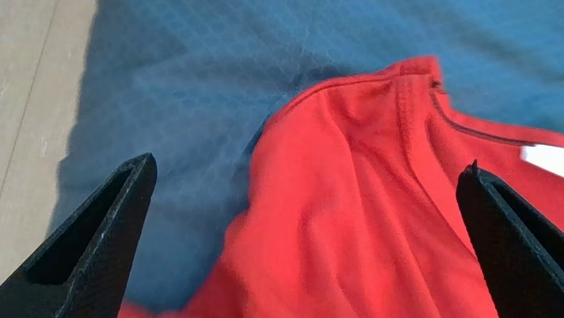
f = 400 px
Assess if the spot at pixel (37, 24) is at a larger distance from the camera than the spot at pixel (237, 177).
Yes.
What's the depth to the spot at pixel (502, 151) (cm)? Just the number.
20.4
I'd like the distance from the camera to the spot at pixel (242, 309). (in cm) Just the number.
16.6
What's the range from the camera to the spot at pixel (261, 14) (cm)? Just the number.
20.1
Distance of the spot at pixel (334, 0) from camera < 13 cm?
No.
